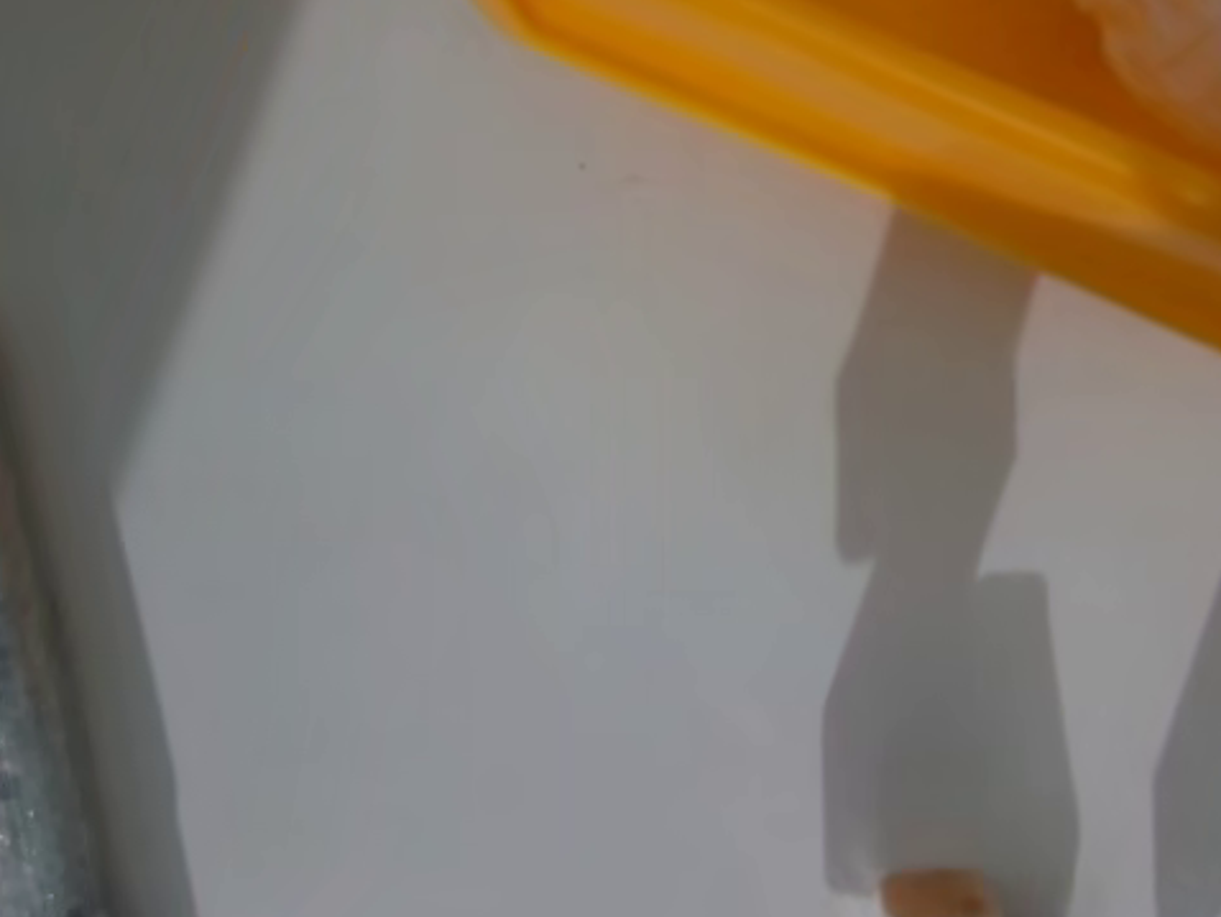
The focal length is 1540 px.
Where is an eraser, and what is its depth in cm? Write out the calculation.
Pixel: (936, 908)
Edge pixels: (882, 909), (997, 909)
Apparent span = 997 − 882 = 115 px
Physical span ≈ 1.4 cm
Depth = focal length × physical span / apparent span = 1540 × 1.4 / 115 = 18.7 cm
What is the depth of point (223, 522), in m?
0.21
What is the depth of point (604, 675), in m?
0.20
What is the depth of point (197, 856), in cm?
20.3
